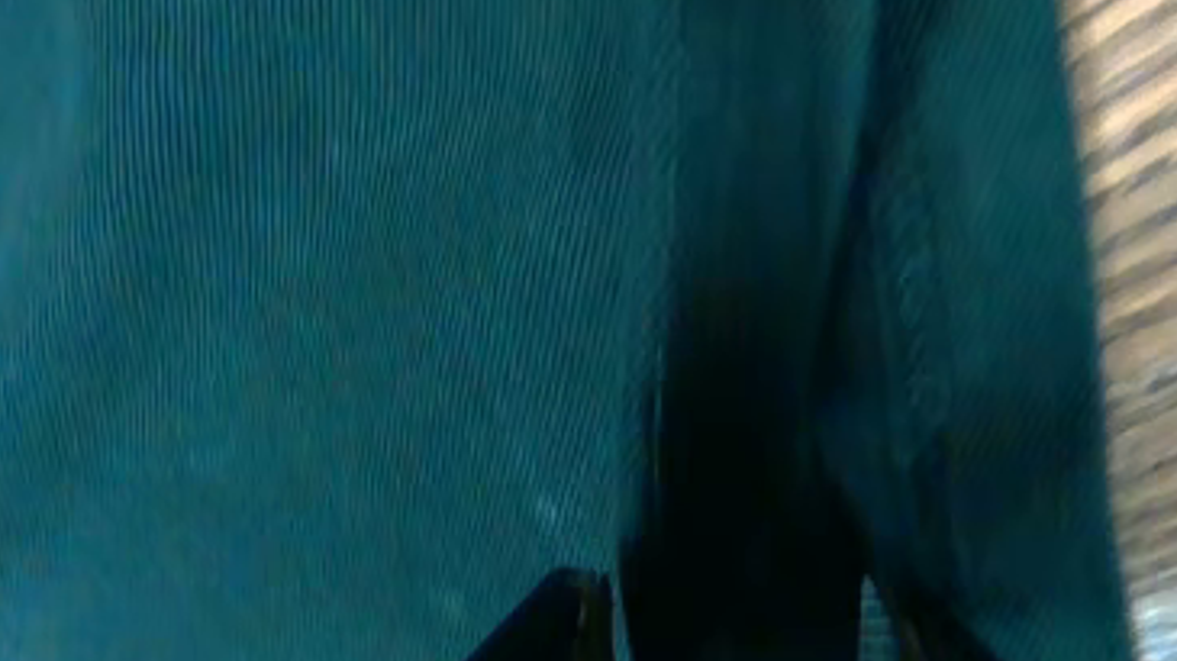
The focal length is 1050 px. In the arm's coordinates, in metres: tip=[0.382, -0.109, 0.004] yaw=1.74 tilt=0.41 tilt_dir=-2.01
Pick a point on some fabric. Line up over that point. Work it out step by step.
Fabric: at (404, 220)
Going straight down, the gripper lands at: (778, 549)
Error right in the picture ~ -0.044 m
Error up in the picture ~ 0.031 m
Picture right, in the arm's axes = (cos(yaw), sin(yaw)) = (cos(1.74), sin(1.74)) = (-0.168, 0.986)
Picture up, in the arm's axes = (-sin(yaw), cos(yaw)) = (-0.986, -0.168)
Move = error right * picture right + error up * picture up = -0.044 * (-0.168, 0.986) + 0.031 * (-0.986, -0.168) = (-0.023, -0.049) m
Target = tip + move = (0.382, -0.109) + (-0.023, -0.049) = (0.359, -0.158) m
Length of the move = sqrt((-0.023)**2 + (-0.049)**2) = 0.054 m
Lined up to begin with (within 0.02 m)? 0.054 >= 0.02, so no
